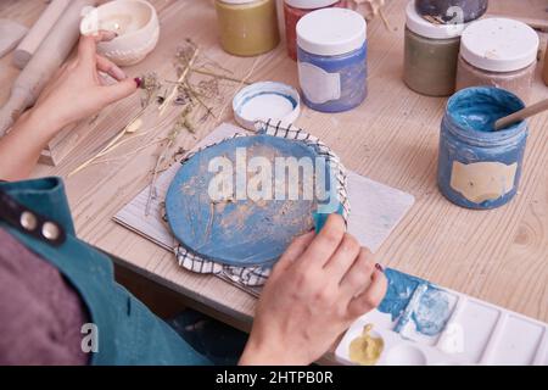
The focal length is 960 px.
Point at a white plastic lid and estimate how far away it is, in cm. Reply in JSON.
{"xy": [499, 45], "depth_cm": 99.0}
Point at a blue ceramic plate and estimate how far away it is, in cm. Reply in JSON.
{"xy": [233, 215], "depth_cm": 97.0}
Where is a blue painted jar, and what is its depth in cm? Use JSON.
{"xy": [480, 149], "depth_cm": 91.4}
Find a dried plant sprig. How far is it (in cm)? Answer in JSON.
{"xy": [169, 144], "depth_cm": 108.4}
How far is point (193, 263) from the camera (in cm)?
94.1
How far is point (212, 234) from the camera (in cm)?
95.7
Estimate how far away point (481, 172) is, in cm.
93.1
